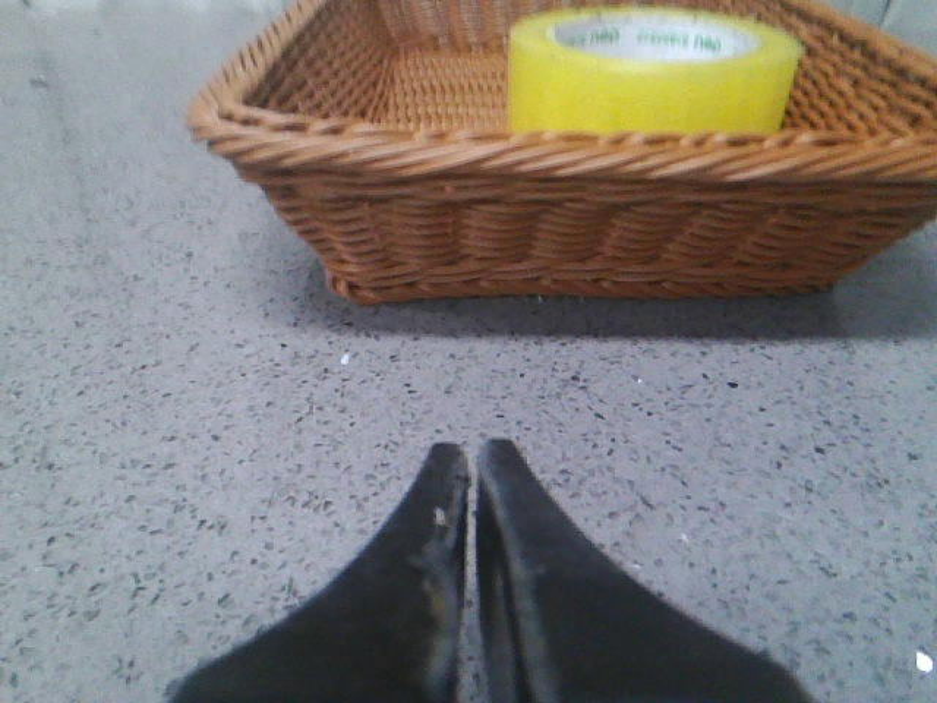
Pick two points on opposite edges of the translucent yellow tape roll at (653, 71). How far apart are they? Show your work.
Real size: about 10.3 cm
Edges: (509, 69), (796, 72)
Size in pixels = sqrt((796 - 509)^2 + (72 - 69)^2) = 287 px
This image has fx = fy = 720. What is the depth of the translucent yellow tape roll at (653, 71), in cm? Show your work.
Depth = focal length * real size / size in pixels = 720 * 10.3 / 287 = 25.8 cm
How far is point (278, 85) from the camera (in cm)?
25.1
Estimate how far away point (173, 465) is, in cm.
18.3
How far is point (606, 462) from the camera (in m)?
0.185
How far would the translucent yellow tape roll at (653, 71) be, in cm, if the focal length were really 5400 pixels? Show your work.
Depth = focal length * real size / size in pixels = 5400 * 10.3 / 287 = 193.8 cm
